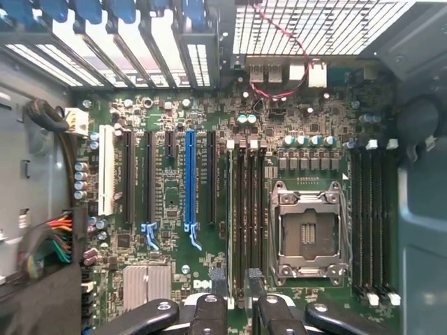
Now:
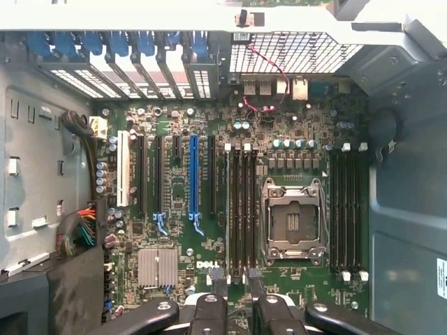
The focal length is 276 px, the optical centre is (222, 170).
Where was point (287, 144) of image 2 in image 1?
[301, 141]
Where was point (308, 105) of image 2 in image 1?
[326, 95]
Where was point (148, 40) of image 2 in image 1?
[127, 2]
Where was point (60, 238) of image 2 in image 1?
[22, 256]
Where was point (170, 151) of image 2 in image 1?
[162, 150]
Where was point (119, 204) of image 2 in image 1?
[100, 213]
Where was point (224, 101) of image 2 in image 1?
[226, 91]
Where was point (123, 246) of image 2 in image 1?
[107, 262]
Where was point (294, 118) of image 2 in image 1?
[309, 110]
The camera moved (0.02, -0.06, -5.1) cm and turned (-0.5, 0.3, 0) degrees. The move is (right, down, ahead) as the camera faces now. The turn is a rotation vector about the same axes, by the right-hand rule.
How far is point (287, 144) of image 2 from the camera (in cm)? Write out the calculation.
Match in image 1: (301, 141)
Lens distortion: small
With the camera's turn undone = (301, 141) rotated by (0.5, -0.3, 0) degrees = (300, 139)
Parallax in x = 300 - 287 = 13 px
Pixels from centre = 300 - 222 = 78 px
Depth = (focal length · move right - pixels from centre · move ahead) / parallax = (276 · 0.02 - 78 · (-5.1)) / 13 = (5.52 - (-397.8)) / 13 = 403.32 / 13 = 31.0 cm
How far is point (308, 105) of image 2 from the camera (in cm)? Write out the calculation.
Match in image 1: (326, 95)
Lens distortion: small
With the camera's turn undone = (326, 95) rotated by (0.5, -0.3, 0) degrees = (325, 93)
Parallax in x = 325 - 308 = 17 px
Pixels from centre = 325 - 222 = 103 px
Depth = (focal length · move right - pixels from centre · move ahead) / parallax = (276 · 0.02 - 103 · (-5.1)) / 17 = (5.52 - (-525.3)) / 17 = 530.82 / 17 = 31.2 cm
